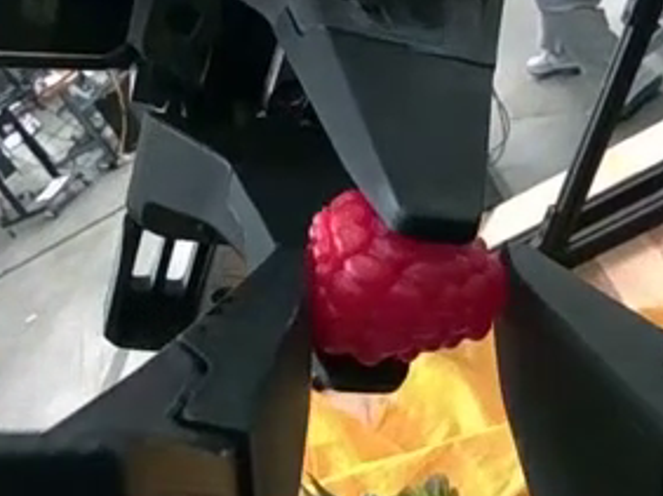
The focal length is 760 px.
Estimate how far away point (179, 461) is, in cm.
4.5
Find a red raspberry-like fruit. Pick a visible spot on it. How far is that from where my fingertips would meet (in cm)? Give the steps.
Where the fingertips would meet: pixel (416, 285), depth ≈ 11.0 cm
Red raspberry-like fruit: pixel (405, 295), depth ≈ 9.5 cm
Forward = object depth − fingertip depth = 9.5 − 11.0 = -1.5 cm
Right of the fingertips ≈ -0.3 cm
Down from the fingertips ≈ -0.1 cm
Straight-line distance = √(forward² + right² + down²) = √((-1.5)² + (-0.3)² + (-0.1)²) = 1.5 cm
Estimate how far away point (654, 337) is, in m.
0.08
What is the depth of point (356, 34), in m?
0.12
